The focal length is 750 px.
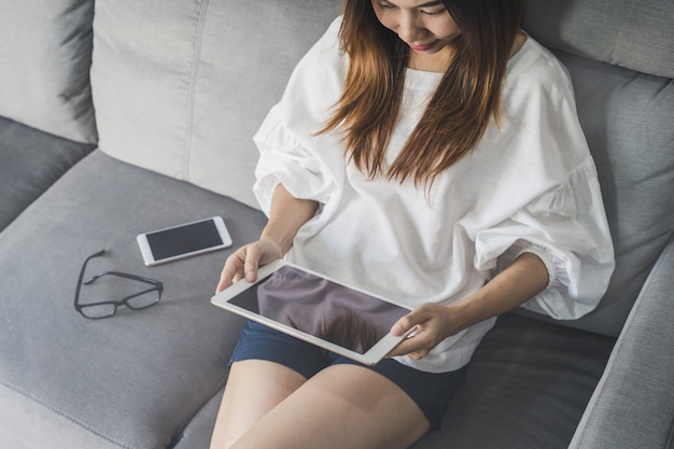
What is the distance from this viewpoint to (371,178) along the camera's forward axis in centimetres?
129

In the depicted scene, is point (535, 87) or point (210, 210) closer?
point (535, 87)

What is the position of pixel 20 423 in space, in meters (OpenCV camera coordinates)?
(-0.56, 0.36, 1.35)

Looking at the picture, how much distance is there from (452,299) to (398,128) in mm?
309

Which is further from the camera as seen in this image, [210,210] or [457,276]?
[210,210]

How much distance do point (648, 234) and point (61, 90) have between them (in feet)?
4.47

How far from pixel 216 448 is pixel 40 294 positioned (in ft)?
1.73

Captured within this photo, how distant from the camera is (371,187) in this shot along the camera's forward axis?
4.25ft

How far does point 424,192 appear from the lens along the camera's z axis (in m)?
1.25

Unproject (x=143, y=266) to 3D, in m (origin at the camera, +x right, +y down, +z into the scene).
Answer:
(-0.40, 0.09, 1.56)

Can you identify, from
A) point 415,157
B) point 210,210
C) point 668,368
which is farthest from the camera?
point 210,210

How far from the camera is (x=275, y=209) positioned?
1.40 meters

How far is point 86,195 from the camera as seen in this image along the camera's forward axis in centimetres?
173

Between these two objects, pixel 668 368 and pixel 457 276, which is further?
pixel 457 276

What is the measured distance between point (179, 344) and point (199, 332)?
5 cm

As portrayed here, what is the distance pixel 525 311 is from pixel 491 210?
0.29 meters

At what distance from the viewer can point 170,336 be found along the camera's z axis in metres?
1.41

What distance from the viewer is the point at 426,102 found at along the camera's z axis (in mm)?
1260

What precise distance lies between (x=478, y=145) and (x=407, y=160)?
0.39 feet

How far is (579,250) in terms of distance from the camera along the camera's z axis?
125cm

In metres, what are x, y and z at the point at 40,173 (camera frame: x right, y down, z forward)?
(-0.72, -0.12, 1.83)

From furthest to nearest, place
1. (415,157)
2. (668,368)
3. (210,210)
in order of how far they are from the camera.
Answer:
(210,210) > (415,157) > (668,368)

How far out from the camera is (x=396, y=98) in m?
1.28
